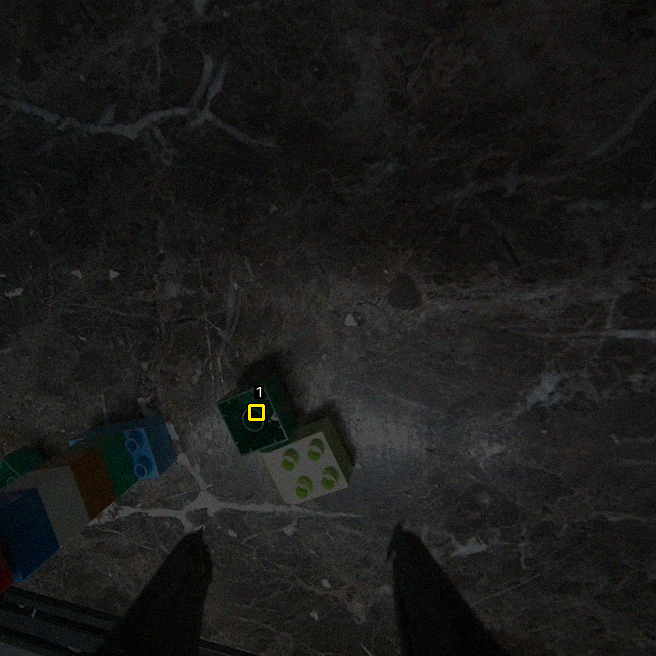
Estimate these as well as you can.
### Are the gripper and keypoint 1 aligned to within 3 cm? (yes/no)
no

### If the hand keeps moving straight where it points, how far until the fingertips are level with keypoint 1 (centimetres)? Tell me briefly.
Close to 10.3 cm.

